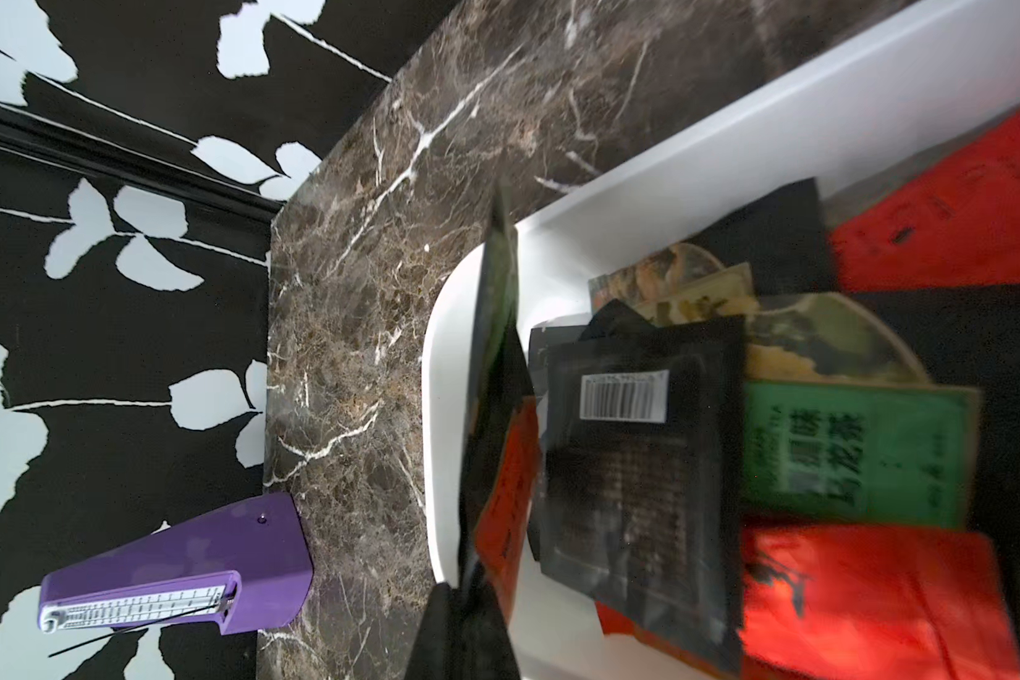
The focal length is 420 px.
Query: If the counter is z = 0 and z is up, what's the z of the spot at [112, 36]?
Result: about 18.9 cm
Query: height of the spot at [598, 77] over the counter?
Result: about 0.0 cm
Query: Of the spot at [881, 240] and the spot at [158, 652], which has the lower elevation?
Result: the spot at [881, 240]
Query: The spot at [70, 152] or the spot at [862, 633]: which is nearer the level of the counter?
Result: the spot at [862, 633]
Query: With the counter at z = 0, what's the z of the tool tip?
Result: about 12.3 cm
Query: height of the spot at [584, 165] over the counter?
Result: about 0.0 cm
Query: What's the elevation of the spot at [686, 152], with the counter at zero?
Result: about 6.3 cm
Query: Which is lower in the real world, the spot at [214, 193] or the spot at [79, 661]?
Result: the spot at [214, 193]
